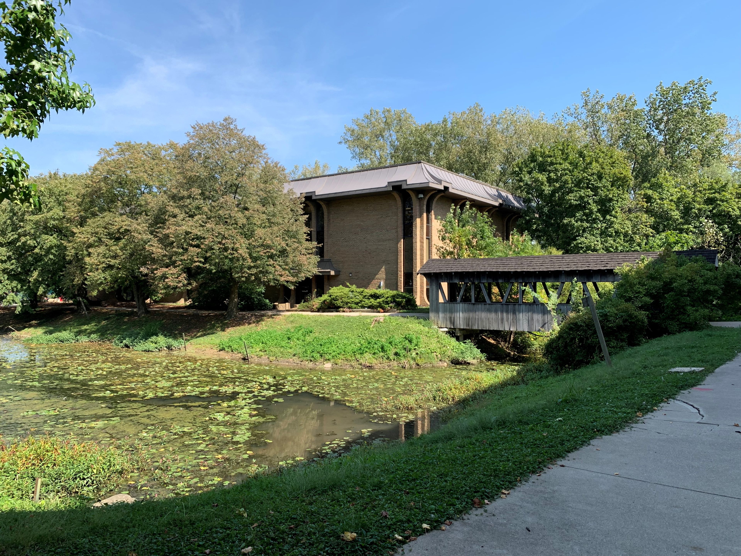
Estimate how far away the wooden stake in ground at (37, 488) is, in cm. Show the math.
Opposite edges: (39, 477), (35, 502)
Actual size ≈ 35.8 cm
Size in the image = √((39 − 35)² + (502 − 477)²) = 25 px
Focal length ≈ 490 px
Distance = focal length × actual size ÷ size in the image = 490 × 35.8 ÷ 25 = 701.7 cm
